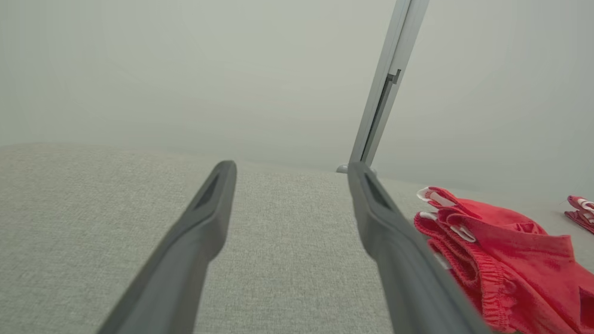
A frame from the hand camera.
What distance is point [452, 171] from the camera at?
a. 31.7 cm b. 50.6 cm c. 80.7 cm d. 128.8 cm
c
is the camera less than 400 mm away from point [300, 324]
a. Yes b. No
a
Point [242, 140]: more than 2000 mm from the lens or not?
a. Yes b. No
b
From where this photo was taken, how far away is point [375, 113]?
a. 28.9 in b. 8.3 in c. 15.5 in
a
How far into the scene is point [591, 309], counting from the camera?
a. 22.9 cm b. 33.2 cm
a
